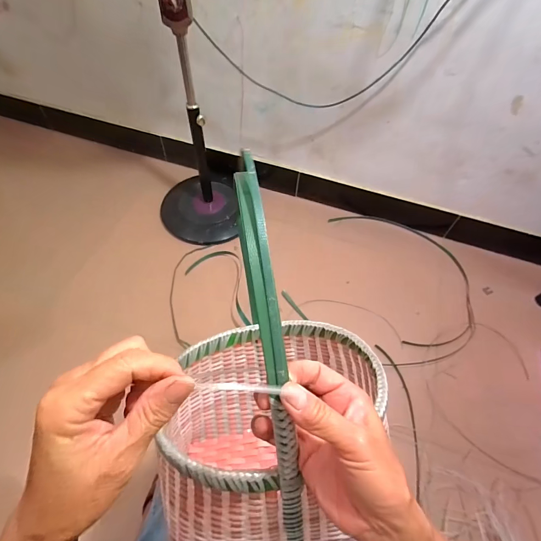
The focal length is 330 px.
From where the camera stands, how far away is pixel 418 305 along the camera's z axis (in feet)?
3.560

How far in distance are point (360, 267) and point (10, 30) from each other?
153.9 cm

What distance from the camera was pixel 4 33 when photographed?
1.202m

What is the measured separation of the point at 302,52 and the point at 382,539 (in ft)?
3.543

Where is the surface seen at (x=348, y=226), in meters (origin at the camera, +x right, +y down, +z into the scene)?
(0.300, -0.168, 1.260)

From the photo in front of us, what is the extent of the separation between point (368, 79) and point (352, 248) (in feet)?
1.797

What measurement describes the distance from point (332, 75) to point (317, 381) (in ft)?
3.174

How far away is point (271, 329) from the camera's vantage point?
0.233m

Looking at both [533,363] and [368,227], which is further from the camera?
[368,227]

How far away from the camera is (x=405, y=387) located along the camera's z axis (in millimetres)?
927

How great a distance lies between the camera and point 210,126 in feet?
3.897

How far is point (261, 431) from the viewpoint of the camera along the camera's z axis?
243 mm

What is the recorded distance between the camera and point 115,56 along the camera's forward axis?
1.148m

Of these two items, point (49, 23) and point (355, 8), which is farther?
point (49, 23)

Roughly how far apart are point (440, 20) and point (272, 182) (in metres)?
0.729

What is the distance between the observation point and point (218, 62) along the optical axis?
101.6cm

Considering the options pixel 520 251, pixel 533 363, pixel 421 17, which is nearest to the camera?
pixel 421 17

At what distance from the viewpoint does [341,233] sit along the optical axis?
125.2 cm

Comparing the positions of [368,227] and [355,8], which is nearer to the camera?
[355,8]

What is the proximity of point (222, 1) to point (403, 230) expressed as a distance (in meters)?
0.931

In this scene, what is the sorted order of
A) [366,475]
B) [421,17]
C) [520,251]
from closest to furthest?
[366,475], [421,17], [520,251]

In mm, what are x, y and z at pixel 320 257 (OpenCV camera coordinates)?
(186, -48, 1209)

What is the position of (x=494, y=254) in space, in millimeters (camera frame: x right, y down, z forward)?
(783, -57, 1144)
